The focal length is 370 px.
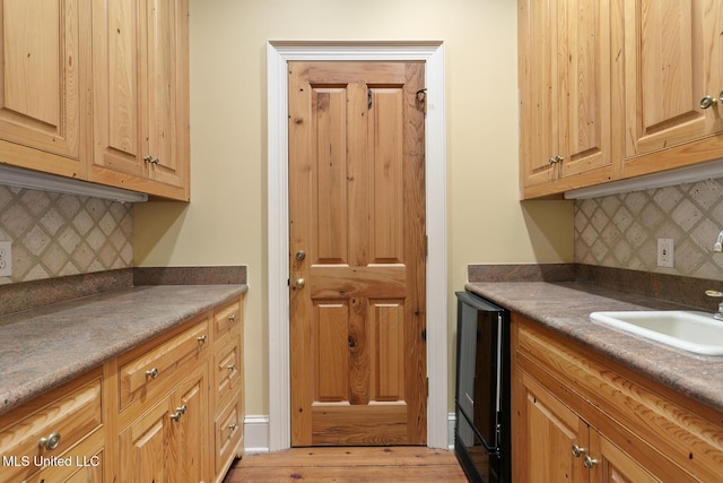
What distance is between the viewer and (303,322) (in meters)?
2.02

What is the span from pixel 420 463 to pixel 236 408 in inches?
38.6

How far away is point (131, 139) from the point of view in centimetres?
145

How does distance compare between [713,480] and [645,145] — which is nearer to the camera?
[713,480]

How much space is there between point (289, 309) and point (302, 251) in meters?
0.32

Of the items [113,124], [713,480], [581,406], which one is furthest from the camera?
[113,124]

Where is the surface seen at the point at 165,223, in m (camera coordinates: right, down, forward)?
(-1.07, -0.10, 2.02)

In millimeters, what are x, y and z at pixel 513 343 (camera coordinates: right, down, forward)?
(612, 409, 1486)

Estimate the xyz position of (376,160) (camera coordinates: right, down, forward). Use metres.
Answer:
(0.08, -0.45, 2.02)

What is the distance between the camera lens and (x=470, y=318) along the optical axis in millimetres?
1749

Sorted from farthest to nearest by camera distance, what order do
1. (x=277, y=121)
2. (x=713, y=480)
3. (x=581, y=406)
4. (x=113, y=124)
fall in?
(x=277, y=121) > (x=113, y=124) > (x=581, y=406) > (x=713, y=480)

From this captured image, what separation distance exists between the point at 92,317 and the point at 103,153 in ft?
1.82

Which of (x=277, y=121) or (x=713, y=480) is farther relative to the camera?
(x=277, y=121)

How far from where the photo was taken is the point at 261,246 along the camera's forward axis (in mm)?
2033

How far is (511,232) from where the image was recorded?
2070mm

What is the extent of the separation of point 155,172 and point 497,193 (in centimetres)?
173

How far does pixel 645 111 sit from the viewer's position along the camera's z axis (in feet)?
3.74

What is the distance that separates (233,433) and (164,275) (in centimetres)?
90

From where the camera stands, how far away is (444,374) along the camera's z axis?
203cm

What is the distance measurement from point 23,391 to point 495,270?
195cm

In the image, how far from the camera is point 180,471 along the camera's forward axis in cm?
125

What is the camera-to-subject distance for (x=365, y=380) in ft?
6.63
